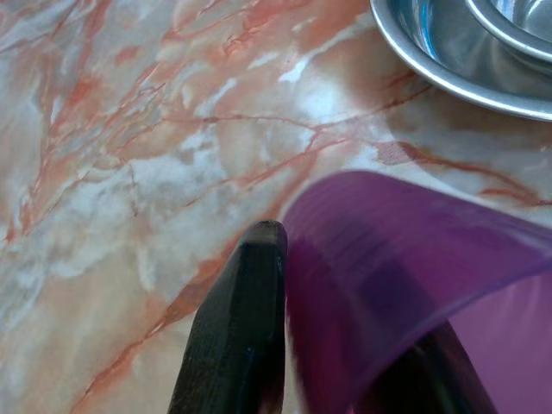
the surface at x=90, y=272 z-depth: 23.6 cm
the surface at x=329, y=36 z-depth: 22.2 cm
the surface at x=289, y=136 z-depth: 20.9 cm
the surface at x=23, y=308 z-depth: 25.2 cm
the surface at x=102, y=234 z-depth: 24.4 cm
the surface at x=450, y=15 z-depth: 17.6 cm
